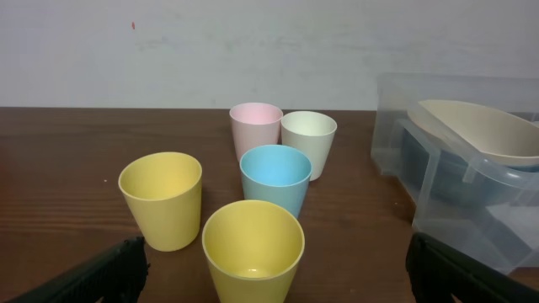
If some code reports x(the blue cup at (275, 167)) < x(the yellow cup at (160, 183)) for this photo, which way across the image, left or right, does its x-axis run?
left
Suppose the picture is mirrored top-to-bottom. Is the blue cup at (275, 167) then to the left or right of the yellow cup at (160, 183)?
right
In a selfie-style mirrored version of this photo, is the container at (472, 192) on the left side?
yes
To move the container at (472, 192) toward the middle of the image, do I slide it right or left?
left
